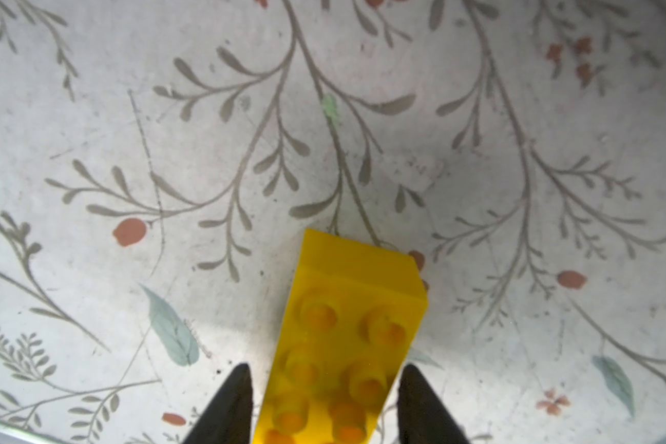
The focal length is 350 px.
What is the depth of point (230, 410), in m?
0.076
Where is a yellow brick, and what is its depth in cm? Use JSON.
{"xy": [356, 306], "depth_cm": 8.0}
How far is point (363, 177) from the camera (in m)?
0.090
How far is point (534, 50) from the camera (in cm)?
7.9
